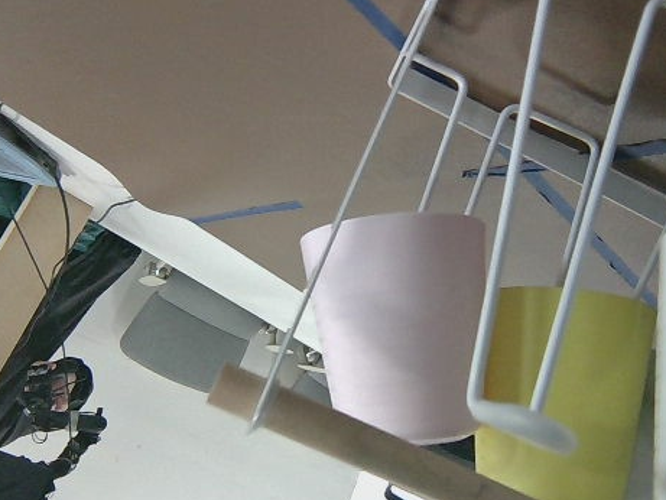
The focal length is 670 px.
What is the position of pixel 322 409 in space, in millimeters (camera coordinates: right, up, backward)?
(-3, -46, -193)

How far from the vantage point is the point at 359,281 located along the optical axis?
0.797ft

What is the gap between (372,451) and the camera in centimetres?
19.0

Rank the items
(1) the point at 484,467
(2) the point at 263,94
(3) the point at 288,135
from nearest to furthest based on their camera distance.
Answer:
(1) the point at 484,467 → (2) the point at 263,94 → (3) the point at 288,135

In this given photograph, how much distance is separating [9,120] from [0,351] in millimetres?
397

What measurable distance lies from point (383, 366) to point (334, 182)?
0.229 metres

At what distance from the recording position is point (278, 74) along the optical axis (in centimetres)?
36.0

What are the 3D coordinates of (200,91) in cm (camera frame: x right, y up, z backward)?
(-8.0, 9.5, -41.3)

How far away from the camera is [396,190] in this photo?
422 mm

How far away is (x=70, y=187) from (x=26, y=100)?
0.646 m

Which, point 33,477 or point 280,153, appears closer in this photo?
point 280,153

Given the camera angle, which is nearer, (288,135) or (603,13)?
(603,13)

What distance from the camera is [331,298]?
0.251m

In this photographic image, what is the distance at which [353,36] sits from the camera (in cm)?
30.6

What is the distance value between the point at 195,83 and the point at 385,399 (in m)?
0.247

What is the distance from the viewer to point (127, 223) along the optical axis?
4.008 feet

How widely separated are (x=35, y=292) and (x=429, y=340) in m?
1.060

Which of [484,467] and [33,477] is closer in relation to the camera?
[484,467]

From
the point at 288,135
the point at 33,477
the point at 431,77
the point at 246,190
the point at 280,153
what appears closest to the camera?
the point at 431,77

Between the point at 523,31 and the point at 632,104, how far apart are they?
0.055 metres

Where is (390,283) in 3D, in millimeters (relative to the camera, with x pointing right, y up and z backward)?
(21, -12, -240)

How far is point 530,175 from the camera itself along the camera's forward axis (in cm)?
34.5

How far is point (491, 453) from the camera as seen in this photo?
0.863 feet
